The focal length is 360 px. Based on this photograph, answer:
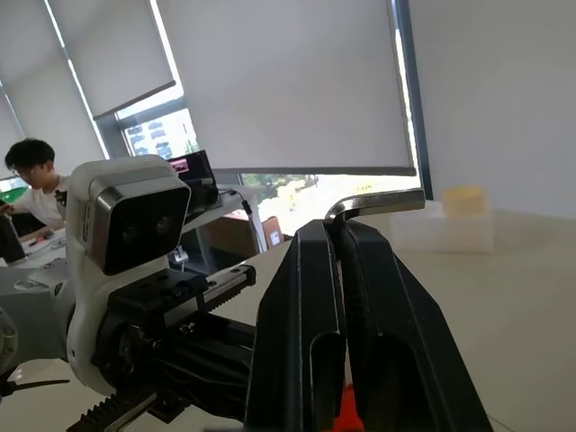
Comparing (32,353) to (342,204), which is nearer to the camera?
(342,204)

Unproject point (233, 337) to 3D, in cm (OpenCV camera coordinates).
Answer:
(-2.3, 5.5, 16.0)

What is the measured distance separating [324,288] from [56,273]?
0.200 m

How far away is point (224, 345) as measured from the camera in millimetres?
152

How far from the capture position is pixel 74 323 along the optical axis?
0.157 meters

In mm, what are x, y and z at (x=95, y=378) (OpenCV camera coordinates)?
(-84, 73, 157)

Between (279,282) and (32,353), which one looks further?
(32,353)

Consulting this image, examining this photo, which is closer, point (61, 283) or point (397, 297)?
point (397, 297)

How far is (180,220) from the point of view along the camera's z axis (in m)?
0.169

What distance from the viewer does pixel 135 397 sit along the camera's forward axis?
145 mm

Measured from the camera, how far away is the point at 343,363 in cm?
6.1

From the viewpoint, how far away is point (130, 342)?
0.486 feet

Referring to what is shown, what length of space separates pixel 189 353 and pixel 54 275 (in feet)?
0.362

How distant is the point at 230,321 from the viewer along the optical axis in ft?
0.548

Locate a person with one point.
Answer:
[31, 180]

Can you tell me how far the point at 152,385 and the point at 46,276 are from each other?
0.106 metres

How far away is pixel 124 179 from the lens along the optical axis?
14.6 centimetres
